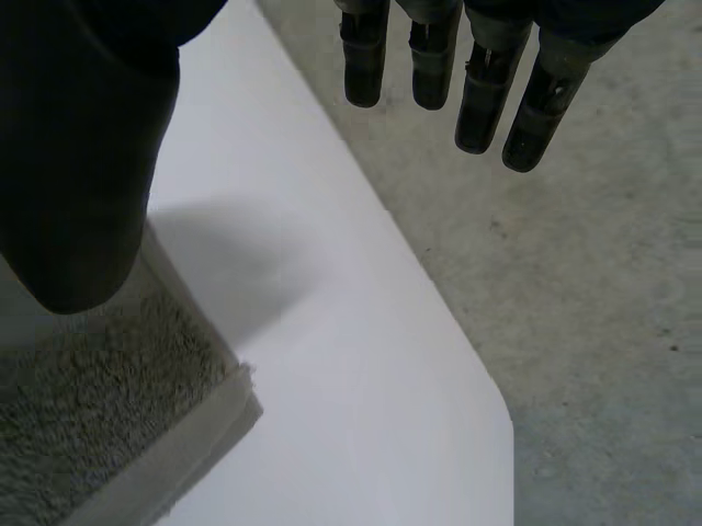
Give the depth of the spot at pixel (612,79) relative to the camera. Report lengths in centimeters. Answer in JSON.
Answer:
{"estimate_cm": 45.2}
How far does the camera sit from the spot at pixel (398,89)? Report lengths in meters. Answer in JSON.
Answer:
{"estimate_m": 0.529}
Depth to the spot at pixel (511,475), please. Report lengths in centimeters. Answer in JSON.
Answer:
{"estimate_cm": 47.9}
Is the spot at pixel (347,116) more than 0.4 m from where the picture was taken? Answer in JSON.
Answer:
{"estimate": true}
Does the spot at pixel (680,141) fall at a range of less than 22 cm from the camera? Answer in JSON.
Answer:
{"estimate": false}
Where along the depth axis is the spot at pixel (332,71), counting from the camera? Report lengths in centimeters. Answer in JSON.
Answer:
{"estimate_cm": 55.0}
